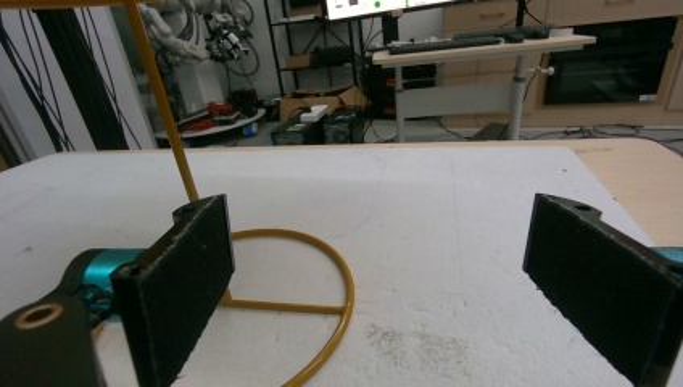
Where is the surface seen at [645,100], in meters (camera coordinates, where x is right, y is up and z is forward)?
(1.850, 0.561, 2.115)

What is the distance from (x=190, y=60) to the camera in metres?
2.73

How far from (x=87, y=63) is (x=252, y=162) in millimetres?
1178

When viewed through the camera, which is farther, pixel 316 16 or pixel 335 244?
pixel 316 16

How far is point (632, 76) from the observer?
2.10 metres

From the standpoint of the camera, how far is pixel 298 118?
1.80 meters

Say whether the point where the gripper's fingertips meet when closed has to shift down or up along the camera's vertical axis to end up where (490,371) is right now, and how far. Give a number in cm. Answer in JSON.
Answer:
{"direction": "down", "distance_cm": 8.0}

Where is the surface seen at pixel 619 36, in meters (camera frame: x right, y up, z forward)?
(1.632, 0.919, 2.038)

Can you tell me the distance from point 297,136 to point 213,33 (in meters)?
1.84

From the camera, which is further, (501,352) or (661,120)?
(661,120)

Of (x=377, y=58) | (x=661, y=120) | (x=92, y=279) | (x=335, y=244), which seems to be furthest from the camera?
(x=661, y=120)

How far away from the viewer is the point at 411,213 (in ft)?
1.01

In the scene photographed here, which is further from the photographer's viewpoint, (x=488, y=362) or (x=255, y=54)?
(x=255, y=54)

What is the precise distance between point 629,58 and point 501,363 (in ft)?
8.71

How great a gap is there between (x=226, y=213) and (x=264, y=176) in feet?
1.09

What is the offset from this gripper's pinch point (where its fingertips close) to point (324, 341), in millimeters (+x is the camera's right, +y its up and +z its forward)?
(-18, -76, 83)

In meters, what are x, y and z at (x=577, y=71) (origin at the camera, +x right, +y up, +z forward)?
(1.485, 0.762, 2.182)

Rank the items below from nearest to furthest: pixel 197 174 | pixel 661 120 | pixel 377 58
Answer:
pixel 197 174
pixel 377 58
pixel 661 120

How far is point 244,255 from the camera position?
0.905 ft

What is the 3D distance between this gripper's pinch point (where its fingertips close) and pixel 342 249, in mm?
164

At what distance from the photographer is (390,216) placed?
307 millimetres

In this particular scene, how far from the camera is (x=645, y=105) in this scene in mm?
2123

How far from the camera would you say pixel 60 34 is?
1.18 metres

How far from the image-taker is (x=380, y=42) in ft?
10.12

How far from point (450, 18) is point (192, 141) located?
2131mm

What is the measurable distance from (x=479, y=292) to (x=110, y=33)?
2.75 m

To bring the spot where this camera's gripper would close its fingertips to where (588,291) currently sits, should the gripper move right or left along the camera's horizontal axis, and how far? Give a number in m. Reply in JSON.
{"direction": "right", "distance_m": 0.044}
